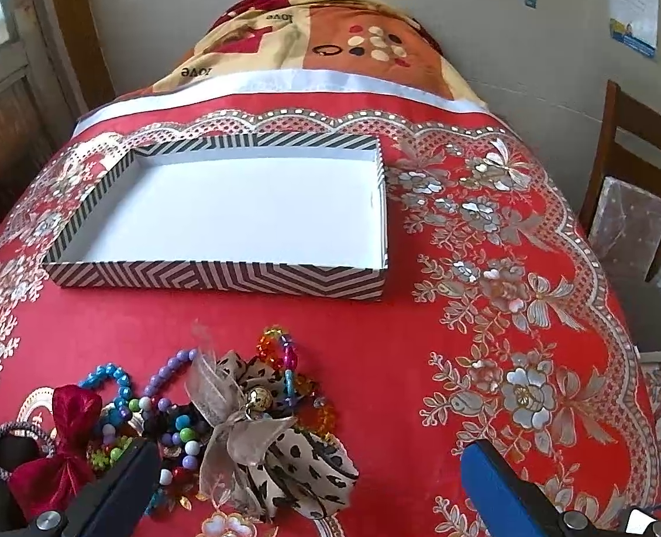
[request] How far is point (302, 506) from point (71, 121)? Answer in mm.
[reply] 966 mm
[request] How far back from the lens is point (71, 121)? Answer in mm.
[reply] 678 mm
[request] If I'm looking through this camera, how far away is point (269, 240)? Answer in mm.
[reply] 334 mm
[request] distance camera point (302, 506)
Answer in mm.
[reply] 129 mm
[request] Which has more distance from the camera: point (172, 178) or point (261, 212)?
[reply] point (172, 178)
[request] Distance of point (172, 178) relative to point (250, 165)? Answer in mm.
[reply] 101 mm
